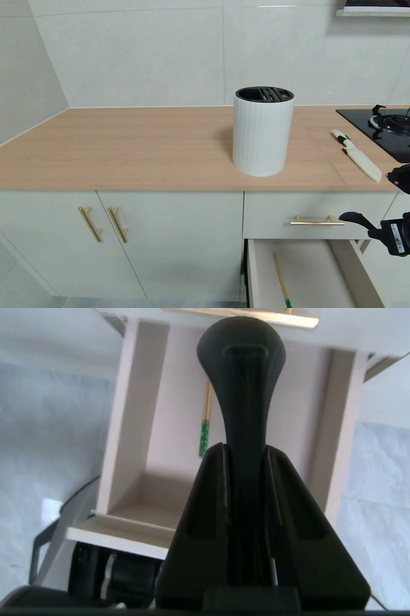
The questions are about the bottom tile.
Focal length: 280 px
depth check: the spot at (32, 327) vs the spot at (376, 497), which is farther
The spot at (376, 497), I'd say.
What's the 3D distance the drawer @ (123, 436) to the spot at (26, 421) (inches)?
It's about 32.7in.
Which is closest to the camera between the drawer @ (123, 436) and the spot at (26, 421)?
It's the drawer @ (123, 436).
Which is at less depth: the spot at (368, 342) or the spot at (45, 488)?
Pretty sure it's the spot at (368, 342).
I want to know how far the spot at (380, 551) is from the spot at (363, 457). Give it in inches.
Best guess: 13.2in.
